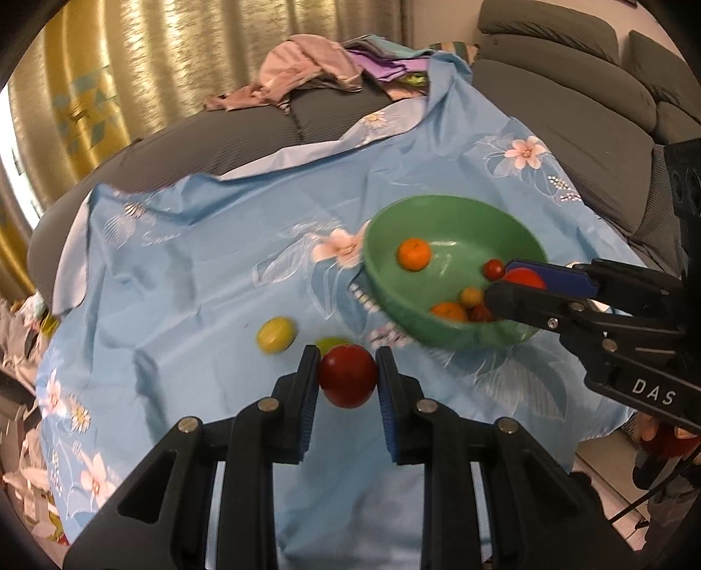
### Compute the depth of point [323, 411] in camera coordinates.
approximately 23.3 cm

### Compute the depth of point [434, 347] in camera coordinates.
approximately 24.4 cm

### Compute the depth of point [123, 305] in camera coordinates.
approximately 33.0 cm

